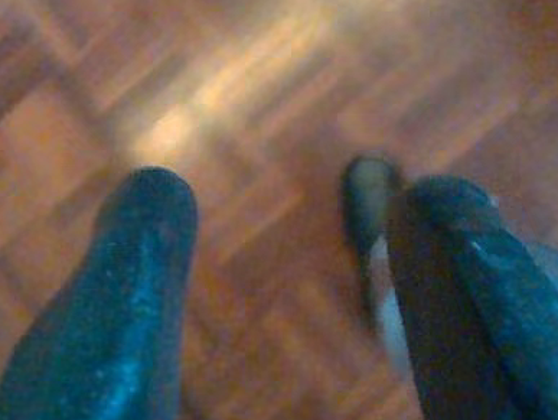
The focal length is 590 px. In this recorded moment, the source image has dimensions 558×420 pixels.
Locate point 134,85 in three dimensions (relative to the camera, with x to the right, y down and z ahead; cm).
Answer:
(-16.6, -14.3, 65.1)

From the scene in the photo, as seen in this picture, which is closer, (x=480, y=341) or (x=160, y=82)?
(x=480, y=341)

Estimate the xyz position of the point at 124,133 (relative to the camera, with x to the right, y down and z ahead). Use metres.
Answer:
(-0.179, -0.088, 0.657)

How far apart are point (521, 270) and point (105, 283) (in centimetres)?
4.8

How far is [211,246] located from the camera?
2.199ft

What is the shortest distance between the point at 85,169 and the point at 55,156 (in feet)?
0.129

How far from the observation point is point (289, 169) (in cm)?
65.8

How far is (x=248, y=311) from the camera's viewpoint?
0.675m

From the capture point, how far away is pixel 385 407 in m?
0.682

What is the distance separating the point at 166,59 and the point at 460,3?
333 millimetres

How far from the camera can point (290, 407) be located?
68.5cm

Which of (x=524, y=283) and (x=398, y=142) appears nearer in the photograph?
(x=524, y=283)

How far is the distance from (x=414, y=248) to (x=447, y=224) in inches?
0.45

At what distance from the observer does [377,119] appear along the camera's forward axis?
0.645 metres

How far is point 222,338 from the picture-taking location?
0.678 metres

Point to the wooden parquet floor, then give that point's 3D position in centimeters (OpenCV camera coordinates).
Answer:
(260,44), at (-2.2, -18.7, 64.3)

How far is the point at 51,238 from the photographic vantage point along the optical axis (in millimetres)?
673
